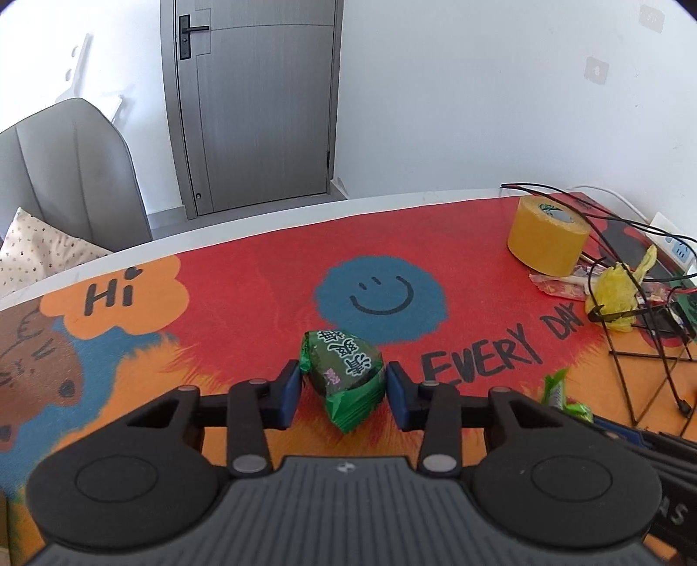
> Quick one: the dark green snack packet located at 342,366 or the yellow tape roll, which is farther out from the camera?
The yellow tape roll
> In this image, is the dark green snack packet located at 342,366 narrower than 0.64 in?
No
